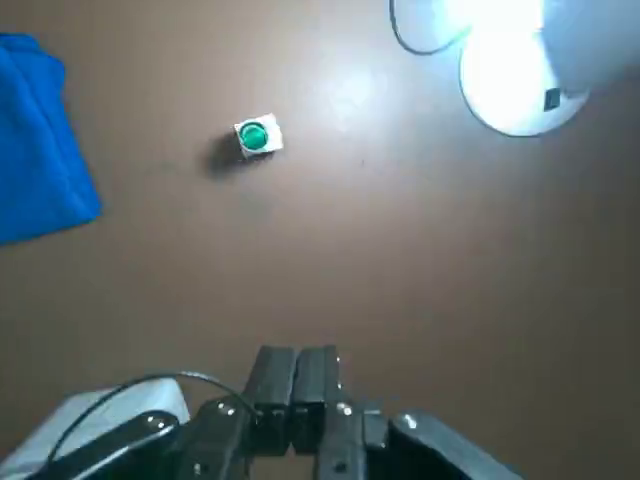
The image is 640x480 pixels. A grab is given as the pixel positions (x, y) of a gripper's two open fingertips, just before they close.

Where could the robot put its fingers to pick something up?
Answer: [[541, 118], [542, 82]]

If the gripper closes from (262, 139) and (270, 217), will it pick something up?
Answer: No

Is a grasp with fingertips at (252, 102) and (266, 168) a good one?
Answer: Yes

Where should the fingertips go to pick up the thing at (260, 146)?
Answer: [[232, 141], [288, 129]]

